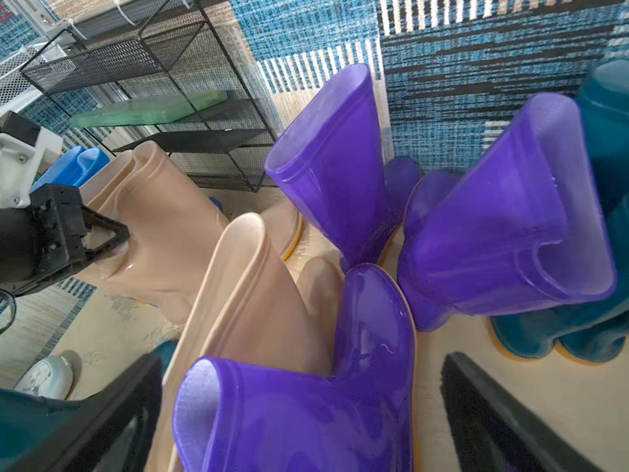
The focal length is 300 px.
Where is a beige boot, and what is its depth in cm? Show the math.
Position in the image: (154, 271)
Edge pixels: (117, 292), (175, 165)
Size in the image = √((175 − 117)² + (292 − 165)²) = 140 px
True size ≈ 17.2 cm
Distance = focal length × true size / size in the image = 300 × 17.2 / 140 = 36.9 cm
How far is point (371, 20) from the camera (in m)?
0.406
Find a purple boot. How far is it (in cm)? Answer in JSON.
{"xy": [323, 165], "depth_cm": 31.1}
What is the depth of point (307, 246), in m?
0.562
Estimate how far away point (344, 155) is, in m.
0.332
